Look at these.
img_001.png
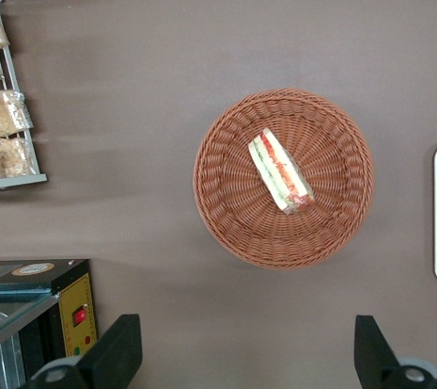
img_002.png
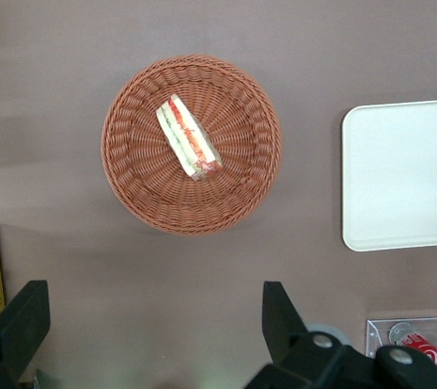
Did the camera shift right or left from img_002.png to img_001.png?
left
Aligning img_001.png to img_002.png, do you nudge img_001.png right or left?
left
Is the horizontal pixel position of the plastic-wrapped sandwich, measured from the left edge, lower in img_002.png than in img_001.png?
yes
